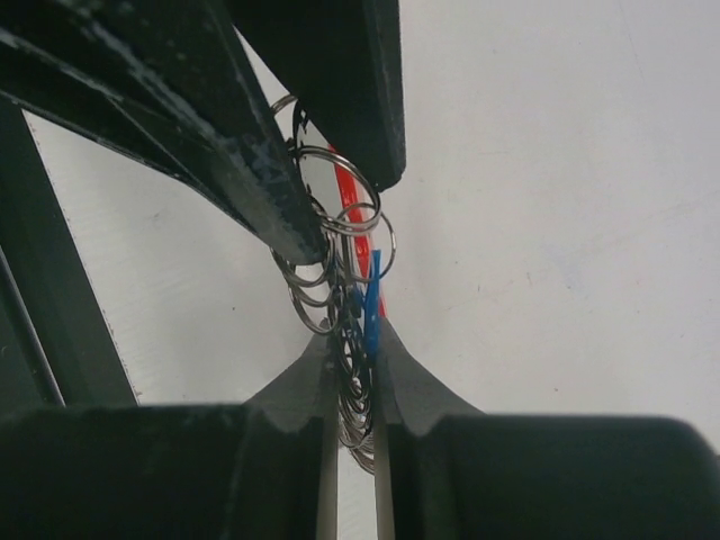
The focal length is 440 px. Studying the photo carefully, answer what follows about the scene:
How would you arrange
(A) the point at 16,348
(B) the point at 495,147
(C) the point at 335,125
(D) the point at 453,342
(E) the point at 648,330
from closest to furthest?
(C) the point at 335,125
(A) the point at 16,348
(D) the point at 453,342
(B) the point at 495,147
(E) the point at 648,330

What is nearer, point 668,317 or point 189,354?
point 189,354

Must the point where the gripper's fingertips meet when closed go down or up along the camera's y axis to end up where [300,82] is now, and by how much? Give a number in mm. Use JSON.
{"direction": "up", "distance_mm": 58}

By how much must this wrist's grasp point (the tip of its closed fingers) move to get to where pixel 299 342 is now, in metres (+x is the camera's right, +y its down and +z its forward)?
(-0.036, 0.023, 0.117)

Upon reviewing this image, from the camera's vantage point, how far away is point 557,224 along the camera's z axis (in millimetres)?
332

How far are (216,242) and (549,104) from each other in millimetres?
269

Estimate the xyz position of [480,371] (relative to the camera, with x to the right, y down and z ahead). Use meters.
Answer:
(0.083, 0.066, 0.303)

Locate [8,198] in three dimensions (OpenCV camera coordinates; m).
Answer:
(-0.184, -0.040, 0.226)

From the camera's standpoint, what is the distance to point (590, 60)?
352mm

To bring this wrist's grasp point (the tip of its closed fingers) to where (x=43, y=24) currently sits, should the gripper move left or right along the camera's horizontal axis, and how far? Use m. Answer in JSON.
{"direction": "left", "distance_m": 0.041}

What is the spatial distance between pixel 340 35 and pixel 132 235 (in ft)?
0.685

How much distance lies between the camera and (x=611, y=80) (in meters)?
0.358

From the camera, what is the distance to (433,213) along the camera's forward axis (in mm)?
300

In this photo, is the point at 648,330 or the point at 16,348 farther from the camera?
the point at 648,330

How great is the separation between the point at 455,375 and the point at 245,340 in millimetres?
140

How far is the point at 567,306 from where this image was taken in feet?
1.083

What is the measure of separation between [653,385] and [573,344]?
87mm

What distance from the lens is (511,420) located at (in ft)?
0.109

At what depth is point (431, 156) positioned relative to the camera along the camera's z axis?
0.990 ft

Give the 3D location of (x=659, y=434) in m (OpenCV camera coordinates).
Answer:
(0.022, 0.012, 0.032)

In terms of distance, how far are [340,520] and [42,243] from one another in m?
0.232

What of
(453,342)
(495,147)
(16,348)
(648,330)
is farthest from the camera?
(648,330)

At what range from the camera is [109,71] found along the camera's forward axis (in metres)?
0.062

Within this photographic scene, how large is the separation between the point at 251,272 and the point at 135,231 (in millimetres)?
67

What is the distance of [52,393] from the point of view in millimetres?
227

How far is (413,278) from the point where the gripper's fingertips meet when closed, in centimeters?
14.8

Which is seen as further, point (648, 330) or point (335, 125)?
point (648, 330)
